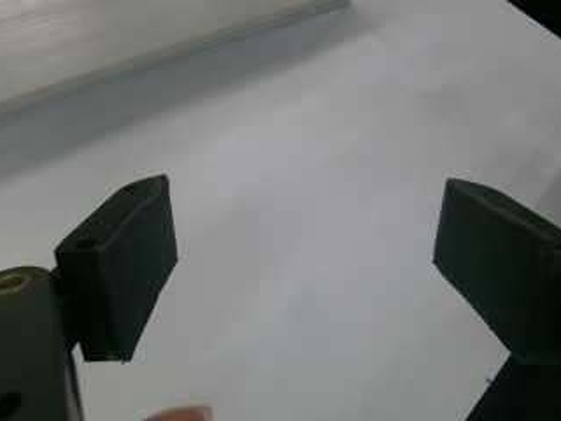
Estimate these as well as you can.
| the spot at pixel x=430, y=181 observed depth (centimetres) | 29.2 |
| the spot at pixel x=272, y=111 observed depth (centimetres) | 29.1 |
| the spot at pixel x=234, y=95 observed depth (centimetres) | 29.0 |
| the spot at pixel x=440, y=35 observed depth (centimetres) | 40.0 |
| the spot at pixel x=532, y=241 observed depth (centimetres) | 7.5 |
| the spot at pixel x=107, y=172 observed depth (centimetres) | 23.4 |
